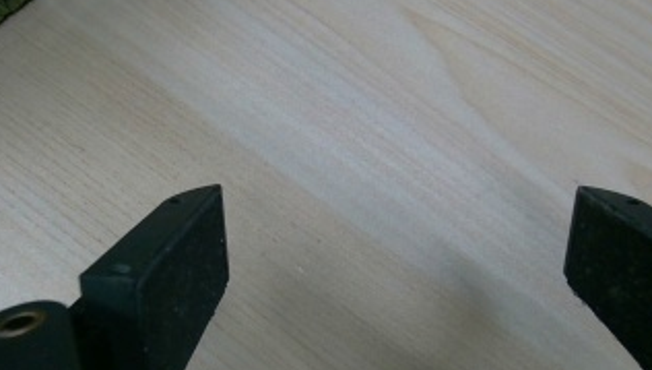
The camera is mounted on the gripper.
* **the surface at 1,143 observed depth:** 130 millimeters
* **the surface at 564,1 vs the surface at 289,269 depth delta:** 29 millimeters
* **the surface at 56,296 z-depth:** 118 millimeters
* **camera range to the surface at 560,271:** 123 millimeters
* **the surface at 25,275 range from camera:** 120 millimeters
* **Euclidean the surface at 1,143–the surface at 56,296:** 47 millimeters
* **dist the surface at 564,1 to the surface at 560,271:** 95 millimeters
